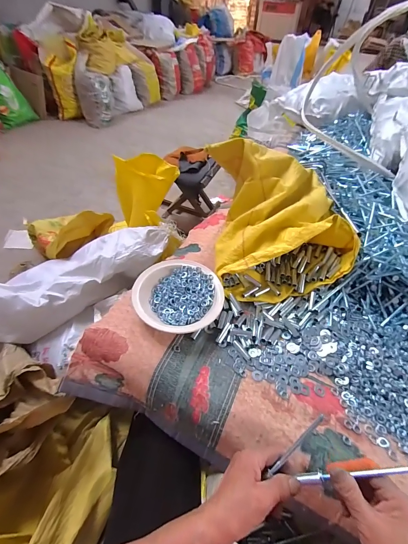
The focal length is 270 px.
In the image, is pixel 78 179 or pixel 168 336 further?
pixel 78 179

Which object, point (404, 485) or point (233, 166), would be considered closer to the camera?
point (404, 485)

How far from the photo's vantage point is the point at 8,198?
1.59 meters

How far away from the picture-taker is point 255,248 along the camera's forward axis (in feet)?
1.94

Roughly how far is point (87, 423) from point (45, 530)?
0.24 meters

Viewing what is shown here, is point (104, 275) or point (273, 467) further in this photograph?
point (104, 275)

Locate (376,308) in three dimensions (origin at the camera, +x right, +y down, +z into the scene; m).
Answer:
(0.368, 0.077, 0.578)

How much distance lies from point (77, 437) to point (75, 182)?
146.2 centimetres

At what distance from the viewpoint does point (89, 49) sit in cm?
204.2

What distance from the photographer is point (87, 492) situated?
624 millimetres

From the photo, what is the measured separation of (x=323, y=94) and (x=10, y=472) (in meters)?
1.62

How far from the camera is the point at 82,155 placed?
1.83 metres

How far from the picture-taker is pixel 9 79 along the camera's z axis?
1.98 m

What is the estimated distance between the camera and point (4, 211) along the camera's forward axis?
1532 millimetres

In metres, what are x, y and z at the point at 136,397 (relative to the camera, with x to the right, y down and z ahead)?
(-0.118, 0.220, 0.477)

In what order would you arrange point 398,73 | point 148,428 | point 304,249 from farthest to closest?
point 398,73 → point 304,249 → point 148,428

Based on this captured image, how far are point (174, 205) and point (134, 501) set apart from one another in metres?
1.27

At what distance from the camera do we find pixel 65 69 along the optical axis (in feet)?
6.74

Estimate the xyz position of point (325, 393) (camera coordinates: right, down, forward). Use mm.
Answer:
(209, 209, 468)

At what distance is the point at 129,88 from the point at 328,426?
9.290 feet

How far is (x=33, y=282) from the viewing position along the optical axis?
0.92 metres

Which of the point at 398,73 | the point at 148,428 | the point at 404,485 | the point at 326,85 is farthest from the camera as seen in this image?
the point at 326,85

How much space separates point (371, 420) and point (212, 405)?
10.15 inches
